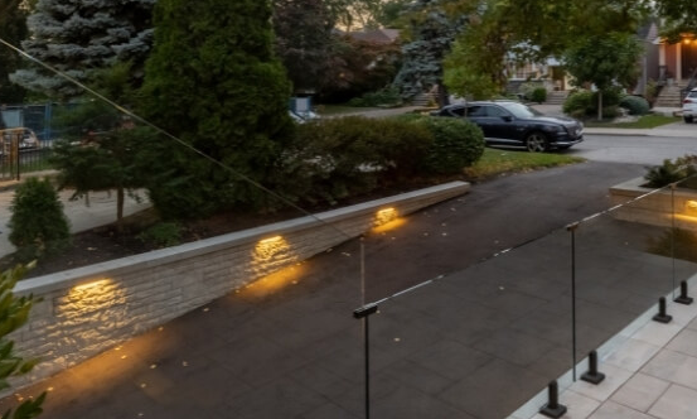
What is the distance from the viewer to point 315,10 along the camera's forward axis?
23.3 metres

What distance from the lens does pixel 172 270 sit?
5965 millimetres

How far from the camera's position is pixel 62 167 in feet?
17.4

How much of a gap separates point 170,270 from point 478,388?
10.7 feet

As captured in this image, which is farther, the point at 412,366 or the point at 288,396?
the point at 288,396

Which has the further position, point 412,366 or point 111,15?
point 111,15

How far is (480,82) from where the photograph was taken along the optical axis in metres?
13.9

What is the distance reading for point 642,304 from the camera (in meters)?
5.03

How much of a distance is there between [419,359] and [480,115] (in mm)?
13299

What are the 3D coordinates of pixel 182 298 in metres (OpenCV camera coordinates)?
(-1.53, 0.83, 5.94)

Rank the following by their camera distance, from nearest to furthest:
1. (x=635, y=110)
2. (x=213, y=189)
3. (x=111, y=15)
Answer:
(x=213, y=189) → (x=111, y=15) → (x=635, y=110)

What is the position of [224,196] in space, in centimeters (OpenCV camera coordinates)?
(-131, -14, 686)

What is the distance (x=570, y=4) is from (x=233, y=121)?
470 centimetres

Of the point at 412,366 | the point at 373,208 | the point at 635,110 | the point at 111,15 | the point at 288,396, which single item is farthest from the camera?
the point at 635,110

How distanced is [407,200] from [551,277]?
5241 millimetres

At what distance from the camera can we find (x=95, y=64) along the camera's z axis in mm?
13919

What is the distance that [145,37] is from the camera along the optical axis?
14.0 meters

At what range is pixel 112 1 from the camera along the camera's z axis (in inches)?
555

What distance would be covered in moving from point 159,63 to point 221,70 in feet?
2.65

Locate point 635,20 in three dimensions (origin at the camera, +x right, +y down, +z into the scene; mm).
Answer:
(4112, -2693, 8580)

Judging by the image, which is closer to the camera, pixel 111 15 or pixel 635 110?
pixel 111 15

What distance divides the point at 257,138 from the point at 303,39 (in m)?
16.0

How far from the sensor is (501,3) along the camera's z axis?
8.63 m
